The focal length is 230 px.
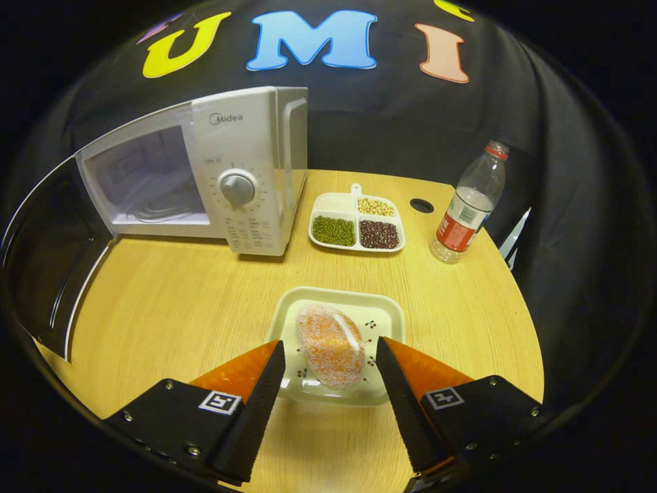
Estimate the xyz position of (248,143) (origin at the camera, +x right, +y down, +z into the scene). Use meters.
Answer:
(-0.072, -0.106, 0.167)

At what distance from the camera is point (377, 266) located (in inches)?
12.24

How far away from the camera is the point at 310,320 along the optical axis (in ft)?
0.693

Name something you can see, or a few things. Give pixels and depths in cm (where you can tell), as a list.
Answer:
- table (174, 308): 23.4 cm
- plate (391, 313): 25.5 cm
- bottle (465, 206): 23.9 cm
- microwave oven (199, 174)
- food (330, 344): 19.1 cm

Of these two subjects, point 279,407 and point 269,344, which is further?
point 279,407

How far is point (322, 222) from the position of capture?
14.04 inches

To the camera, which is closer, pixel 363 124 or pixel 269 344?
pixel 269 344

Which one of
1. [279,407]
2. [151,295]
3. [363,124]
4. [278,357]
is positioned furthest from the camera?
[363,124]

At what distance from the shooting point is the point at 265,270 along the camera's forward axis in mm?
297

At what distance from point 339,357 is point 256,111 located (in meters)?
0.262

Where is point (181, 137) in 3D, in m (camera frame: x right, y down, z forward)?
(-0.164, -0.141, 0.175)

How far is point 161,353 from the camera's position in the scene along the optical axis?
18.3 cm

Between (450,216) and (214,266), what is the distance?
1.158ft

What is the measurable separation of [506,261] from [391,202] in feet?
1.861

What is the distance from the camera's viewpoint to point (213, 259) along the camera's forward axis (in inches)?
11.85

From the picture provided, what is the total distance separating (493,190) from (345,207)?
0.251 meters

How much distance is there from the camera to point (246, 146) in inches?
6.68

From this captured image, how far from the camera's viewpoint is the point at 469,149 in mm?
490
